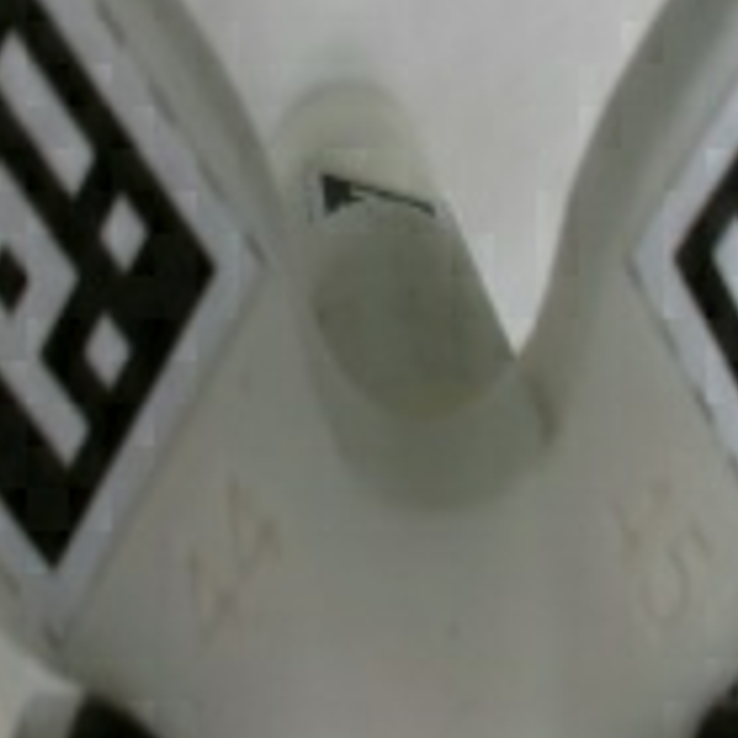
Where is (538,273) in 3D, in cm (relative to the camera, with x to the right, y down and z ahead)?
(3.7, -1.2, 18.2)

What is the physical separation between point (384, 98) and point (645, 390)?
11.2 centimetres

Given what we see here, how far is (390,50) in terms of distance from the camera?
16.9cm

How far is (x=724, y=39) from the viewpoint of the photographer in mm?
60

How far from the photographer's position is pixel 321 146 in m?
0.16

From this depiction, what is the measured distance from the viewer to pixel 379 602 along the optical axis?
67mm

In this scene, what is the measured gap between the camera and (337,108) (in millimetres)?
166

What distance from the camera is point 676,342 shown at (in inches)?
2.52

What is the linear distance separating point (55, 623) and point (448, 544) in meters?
0.03

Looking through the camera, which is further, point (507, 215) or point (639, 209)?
point (507, 215)

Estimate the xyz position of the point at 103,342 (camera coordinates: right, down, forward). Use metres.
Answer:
(-0.019, -0.001, 0.061)

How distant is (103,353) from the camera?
0.06m

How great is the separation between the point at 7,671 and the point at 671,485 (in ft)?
0.51

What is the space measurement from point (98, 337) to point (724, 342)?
0.154 feet

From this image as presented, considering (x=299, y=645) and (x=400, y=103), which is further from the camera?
(x=400, y=103)

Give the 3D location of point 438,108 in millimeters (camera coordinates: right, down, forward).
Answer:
(14, -30, 173)

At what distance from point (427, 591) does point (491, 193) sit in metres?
0.12

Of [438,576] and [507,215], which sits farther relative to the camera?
[507,215]

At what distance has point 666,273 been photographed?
63mm

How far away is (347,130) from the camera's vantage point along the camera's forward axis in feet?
0.53
